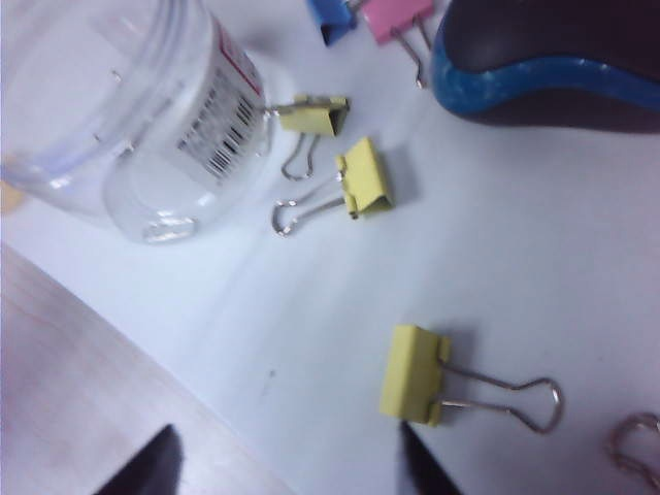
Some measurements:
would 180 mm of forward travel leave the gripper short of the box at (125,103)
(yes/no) No
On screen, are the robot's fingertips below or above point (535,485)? Above
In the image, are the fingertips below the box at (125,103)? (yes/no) Yes
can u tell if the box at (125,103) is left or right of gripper Left
